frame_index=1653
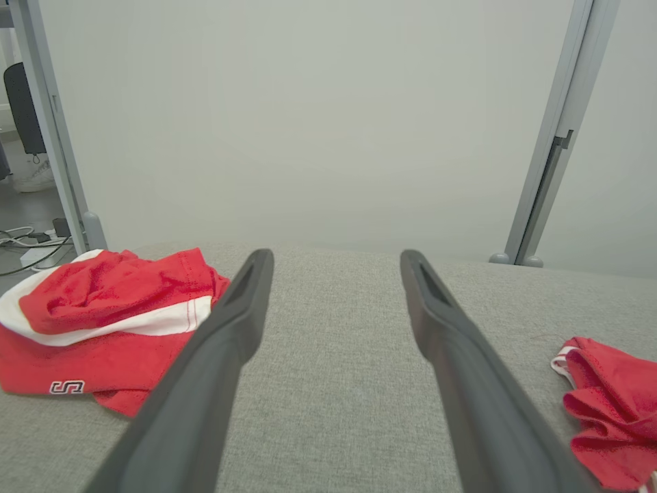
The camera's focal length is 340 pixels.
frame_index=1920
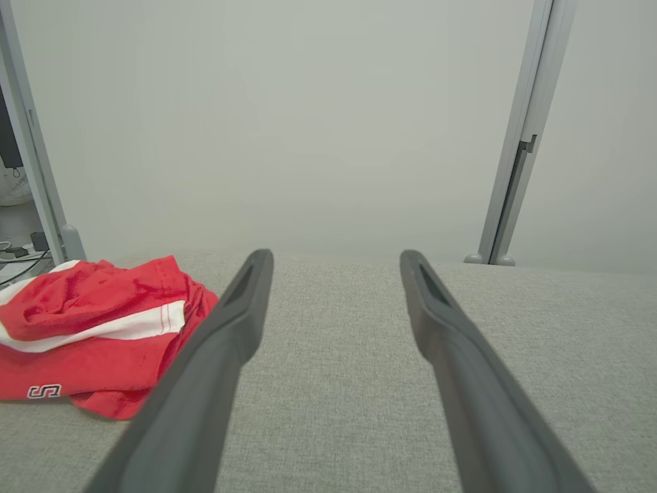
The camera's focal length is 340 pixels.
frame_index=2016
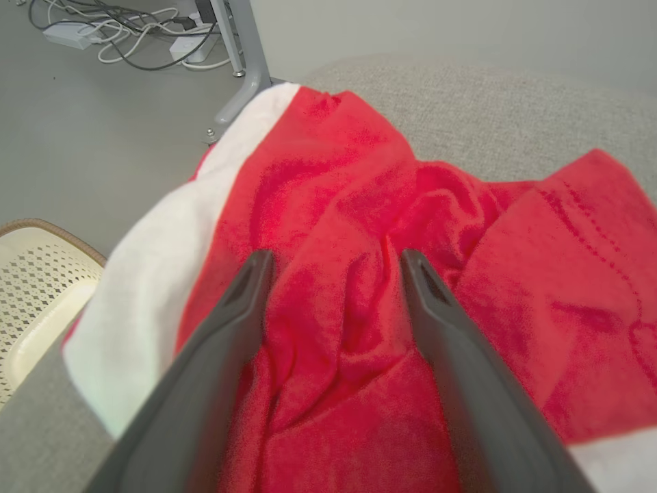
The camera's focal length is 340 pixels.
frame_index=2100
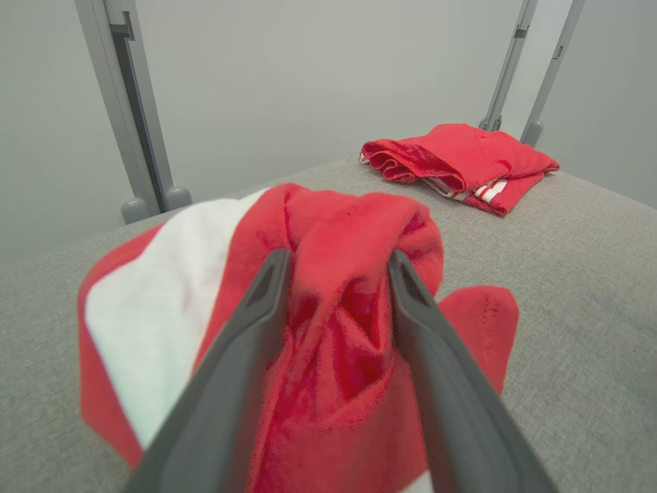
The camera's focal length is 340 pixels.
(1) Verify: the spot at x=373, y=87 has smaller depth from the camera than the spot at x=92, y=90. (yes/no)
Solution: no
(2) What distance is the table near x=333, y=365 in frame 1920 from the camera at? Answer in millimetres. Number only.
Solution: 268
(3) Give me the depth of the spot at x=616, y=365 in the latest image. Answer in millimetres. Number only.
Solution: 186
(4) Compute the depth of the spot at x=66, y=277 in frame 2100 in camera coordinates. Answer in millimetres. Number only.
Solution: 211
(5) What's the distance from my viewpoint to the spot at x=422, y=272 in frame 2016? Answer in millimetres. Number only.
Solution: 92
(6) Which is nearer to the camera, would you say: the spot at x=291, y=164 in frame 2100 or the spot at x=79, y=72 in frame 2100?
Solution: spot at x=79, y=72 in frame 2100
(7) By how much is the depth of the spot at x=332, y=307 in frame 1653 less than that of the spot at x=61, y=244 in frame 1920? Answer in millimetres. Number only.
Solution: 552
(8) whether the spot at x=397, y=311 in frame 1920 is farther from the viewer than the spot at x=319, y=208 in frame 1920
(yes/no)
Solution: no
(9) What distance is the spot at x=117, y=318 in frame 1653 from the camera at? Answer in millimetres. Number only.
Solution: 254
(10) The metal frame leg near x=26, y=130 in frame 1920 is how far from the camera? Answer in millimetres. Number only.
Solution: 765
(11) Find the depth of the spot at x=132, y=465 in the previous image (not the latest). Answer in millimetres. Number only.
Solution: 53
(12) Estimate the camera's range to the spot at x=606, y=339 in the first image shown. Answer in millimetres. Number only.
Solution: 277
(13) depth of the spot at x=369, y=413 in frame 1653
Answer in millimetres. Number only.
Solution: 220
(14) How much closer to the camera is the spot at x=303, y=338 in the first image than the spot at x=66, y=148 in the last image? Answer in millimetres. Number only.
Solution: 177
